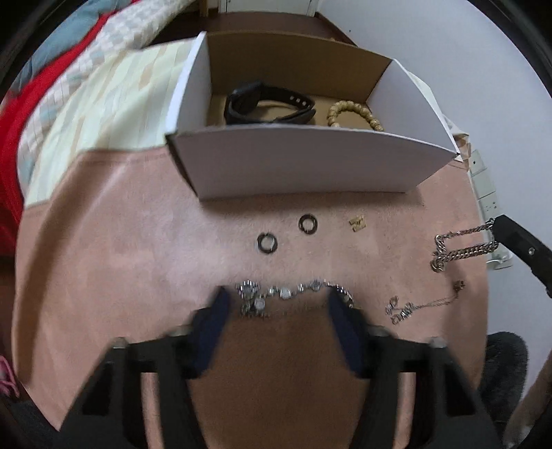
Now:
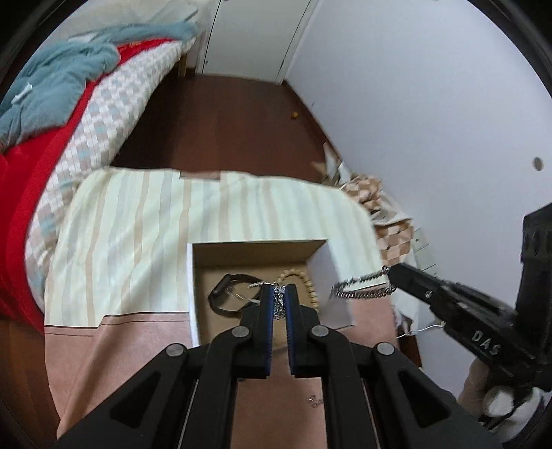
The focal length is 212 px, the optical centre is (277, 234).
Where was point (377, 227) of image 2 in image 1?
hidden
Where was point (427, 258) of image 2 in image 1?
[485, 184]
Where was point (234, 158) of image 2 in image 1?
hidden
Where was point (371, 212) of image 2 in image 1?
hidden
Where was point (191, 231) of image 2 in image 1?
hidden
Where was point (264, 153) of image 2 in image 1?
hidden
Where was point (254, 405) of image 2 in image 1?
[291, 308]
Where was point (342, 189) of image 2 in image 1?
hidden
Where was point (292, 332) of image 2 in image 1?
on the gripper
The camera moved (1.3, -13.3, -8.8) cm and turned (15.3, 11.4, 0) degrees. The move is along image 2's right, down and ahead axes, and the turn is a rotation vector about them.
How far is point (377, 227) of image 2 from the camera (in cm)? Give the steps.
Match in image 1: hidden, so can't triangulate
Depth by eye ≈ 78.3 cm
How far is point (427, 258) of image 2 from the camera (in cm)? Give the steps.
Match in image 1: (485, 184)
Lens distortion: too large to triangulate
Depth by eye ≈ 72.5 cm
